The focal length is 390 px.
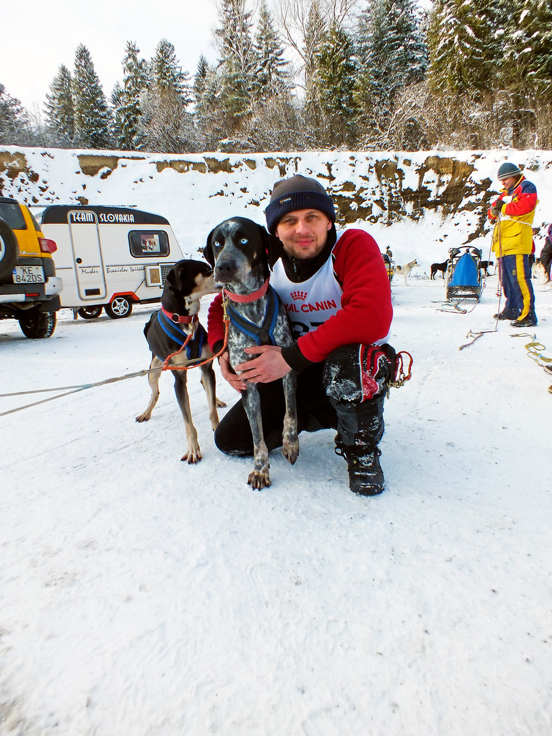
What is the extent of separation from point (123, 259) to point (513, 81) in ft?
63.1

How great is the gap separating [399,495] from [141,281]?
25.3 feet

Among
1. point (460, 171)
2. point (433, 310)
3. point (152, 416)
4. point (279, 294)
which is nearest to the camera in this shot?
point (279, 294)

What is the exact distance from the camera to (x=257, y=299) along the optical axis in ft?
5.89

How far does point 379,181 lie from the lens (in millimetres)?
15758

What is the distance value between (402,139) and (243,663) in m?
23.3

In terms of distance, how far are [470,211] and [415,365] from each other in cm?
1394

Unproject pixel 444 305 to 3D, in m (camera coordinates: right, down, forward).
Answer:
(2.96, -1.10, 6.91)

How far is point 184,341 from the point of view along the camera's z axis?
2186 mm

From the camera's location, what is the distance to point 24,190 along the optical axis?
47.3ft

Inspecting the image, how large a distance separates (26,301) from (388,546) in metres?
5.35

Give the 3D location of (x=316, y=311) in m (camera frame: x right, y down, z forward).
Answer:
(0.19, -0.27, 1.88)

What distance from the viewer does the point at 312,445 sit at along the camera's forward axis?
83.4 inches

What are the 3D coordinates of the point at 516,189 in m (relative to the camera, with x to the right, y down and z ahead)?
(2.92, -2.17, 4.79)

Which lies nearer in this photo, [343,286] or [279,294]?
[343,286]

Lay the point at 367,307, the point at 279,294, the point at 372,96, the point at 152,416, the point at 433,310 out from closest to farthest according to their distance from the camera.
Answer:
the point at 367,307, the point at 279,294, the point at 152,416, the point at 433,310, the point at 372,96

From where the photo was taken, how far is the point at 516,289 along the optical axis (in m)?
4.91

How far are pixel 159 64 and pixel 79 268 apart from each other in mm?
31163

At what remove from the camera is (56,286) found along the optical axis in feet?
17.2

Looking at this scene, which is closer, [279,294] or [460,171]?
[279,294]

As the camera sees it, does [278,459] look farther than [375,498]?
Yes

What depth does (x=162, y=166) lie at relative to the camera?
1571 centimetres

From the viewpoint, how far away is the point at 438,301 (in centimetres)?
741
